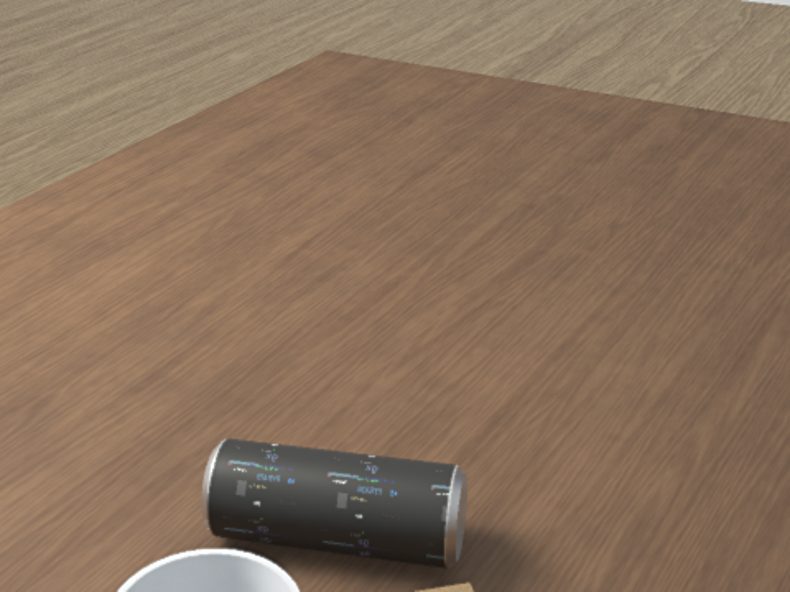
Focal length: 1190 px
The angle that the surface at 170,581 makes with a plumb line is 10°.
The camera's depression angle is 29°.
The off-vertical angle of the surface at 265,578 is 11°.
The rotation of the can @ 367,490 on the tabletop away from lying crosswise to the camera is 11°.
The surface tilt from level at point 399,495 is 36°.
